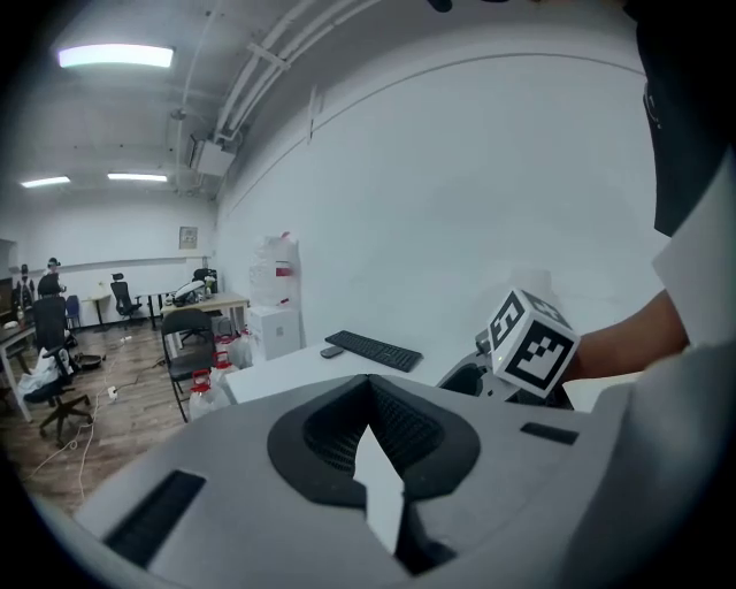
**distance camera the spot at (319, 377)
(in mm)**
About 549mm.

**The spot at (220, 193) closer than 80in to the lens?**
Nope.

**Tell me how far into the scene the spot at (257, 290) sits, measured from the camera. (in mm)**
About 1061mm.

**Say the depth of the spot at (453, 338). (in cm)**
About 61cm.

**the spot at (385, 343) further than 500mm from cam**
Yep.

